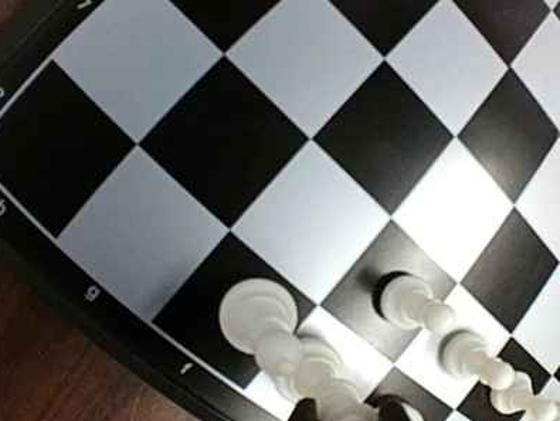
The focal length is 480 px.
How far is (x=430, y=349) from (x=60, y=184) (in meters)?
0.114

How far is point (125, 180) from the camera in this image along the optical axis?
115 millimetres

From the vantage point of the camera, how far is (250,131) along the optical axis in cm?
12.0

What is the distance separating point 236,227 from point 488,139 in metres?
0.080

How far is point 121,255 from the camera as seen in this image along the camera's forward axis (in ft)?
0.380

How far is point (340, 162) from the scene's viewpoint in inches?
4.96

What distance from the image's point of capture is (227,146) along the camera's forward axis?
119mm

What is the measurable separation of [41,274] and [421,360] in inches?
4.33

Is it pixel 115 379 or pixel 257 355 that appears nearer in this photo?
pixel 257 355

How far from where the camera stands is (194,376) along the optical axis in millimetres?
122

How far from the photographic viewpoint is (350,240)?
0.128 meters

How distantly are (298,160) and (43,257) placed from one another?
71 millimetres

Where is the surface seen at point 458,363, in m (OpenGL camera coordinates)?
(0.053, -0.048, -0.134)

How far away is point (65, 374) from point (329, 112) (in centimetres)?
10.9

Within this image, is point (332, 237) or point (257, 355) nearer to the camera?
point (257, 355)

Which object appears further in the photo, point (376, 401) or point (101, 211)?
point (376, 401)

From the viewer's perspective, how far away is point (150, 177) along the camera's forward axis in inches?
4.57

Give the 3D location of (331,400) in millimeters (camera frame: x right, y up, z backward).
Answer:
(9, -38, -91)

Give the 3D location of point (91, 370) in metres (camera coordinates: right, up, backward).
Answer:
(-0.057, -0.048, -0.132)

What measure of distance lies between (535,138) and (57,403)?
17.4cm

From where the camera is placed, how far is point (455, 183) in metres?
0.134
